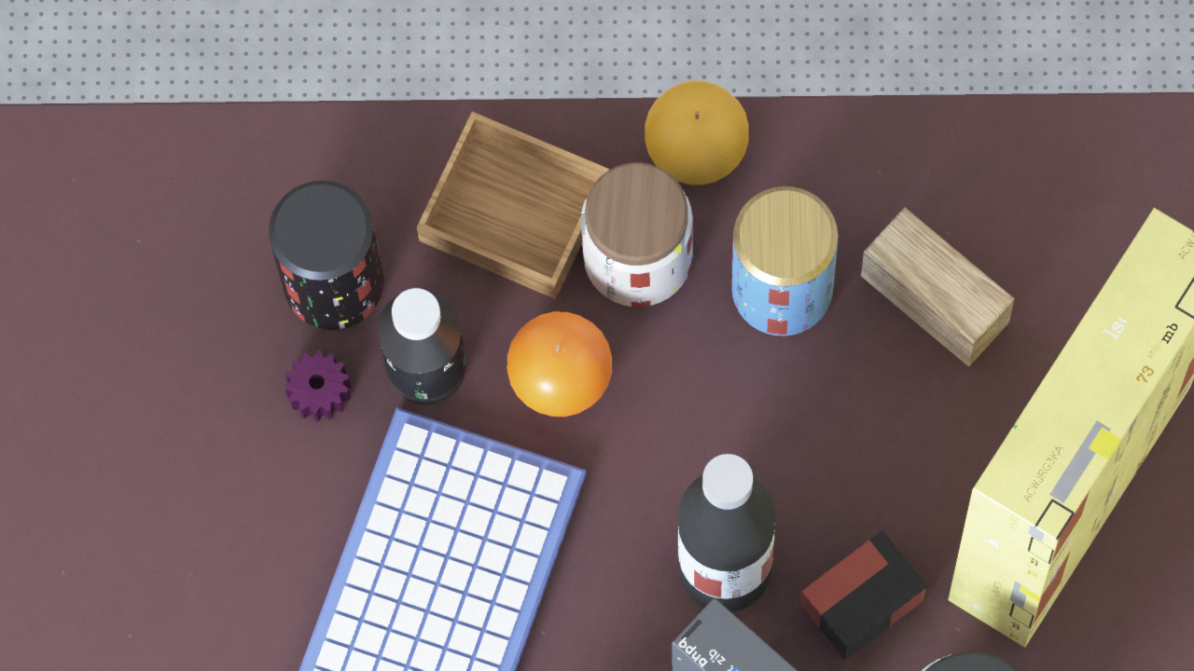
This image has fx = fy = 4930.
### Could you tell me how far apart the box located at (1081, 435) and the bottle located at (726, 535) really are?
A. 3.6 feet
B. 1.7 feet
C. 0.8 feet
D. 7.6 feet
C. 0.8 feet

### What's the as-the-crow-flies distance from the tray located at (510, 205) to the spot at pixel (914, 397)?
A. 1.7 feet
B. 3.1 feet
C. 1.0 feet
C. 1.0 feet

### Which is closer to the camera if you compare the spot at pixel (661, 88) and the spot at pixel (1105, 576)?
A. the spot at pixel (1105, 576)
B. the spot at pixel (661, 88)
A. the spot at pixel (1105, 576)

